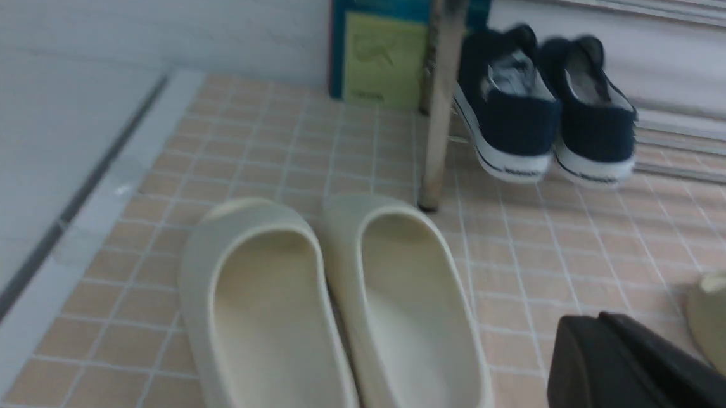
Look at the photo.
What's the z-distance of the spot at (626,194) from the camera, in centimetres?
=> Roughly 66.7 centimetres.
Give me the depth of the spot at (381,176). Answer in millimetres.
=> Roughly 641 millimetres.
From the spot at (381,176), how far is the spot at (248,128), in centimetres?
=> Roughly 18.0 centimetres.
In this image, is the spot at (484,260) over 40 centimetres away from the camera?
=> Yes.
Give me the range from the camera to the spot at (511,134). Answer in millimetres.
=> Roughly 497 millimetres.
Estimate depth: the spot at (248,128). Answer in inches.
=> Roughly 27.5 inches.
